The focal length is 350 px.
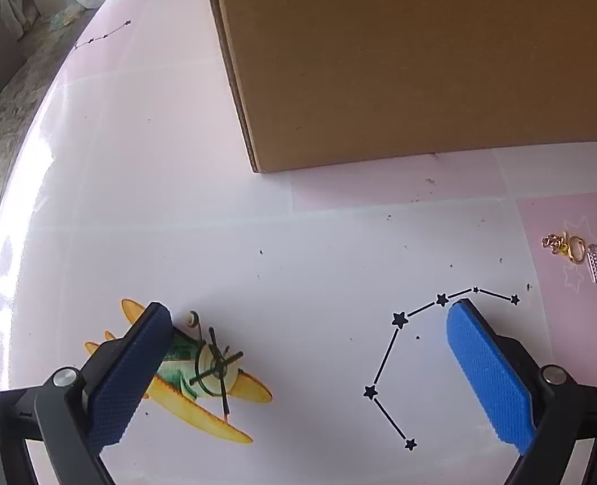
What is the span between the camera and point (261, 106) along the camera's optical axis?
0.103m

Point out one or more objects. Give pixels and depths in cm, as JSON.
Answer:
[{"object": "cardboard box", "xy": [449, 20], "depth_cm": 7.3}]

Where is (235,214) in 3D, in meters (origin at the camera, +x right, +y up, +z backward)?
(-0.025, 0.011, -0.136)

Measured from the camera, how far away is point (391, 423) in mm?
106

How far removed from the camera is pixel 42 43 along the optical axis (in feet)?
3.158

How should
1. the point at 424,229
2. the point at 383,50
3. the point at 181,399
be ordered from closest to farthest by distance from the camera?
the point at 383,50 < the point at 181,399 < the point at 424,229

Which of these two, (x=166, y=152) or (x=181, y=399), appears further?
(x=166, y=152)

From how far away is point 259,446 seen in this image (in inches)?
4.12

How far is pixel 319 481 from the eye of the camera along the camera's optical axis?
9.9 centimetres

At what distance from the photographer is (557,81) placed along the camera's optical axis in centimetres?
9.5

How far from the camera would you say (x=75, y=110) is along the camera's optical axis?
0.539ft

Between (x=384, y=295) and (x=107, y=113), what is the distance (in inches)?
6.60

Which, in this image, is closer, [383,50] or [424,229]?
[383,50]

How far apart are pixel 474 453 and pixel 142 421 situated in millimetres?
122

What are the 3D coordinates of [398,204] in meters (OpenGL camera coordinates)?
(0.040, 0.015, -0.136)

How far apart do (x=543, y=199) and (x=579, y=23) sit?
8.7 centimetres

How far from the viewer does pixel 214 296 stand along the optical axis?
0.124 m

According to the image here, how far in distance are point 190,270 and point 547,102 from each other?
16.1 cm
